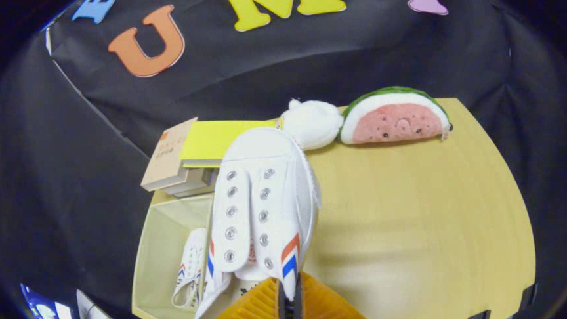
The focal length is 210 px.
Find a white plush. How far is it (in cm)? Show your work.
Location: (313, 122)
Opposite edges: (281, 124), (341, 127)
Size in pixels = √((341 - 281)² + (127 - 124)²) = 60 px
Actual size ≈ 14.7 cm
Depth = focal length × actual size / size in pixels = 210 × 14.7 / 60 = 51.5 cm
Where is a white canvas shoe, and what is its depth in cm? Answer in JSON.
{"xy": [259, 209], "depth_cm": 14.2}
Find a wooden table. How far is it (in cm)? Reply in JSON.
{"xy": [423, 222], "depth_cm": 36.7}
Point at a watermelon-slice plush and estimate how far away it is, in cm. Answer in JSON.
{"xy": [394, 118], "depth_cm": 41.7}
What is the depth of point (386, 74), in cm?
55.0
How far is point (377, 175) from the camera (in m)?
0.469
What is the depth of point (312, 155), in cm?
56.1
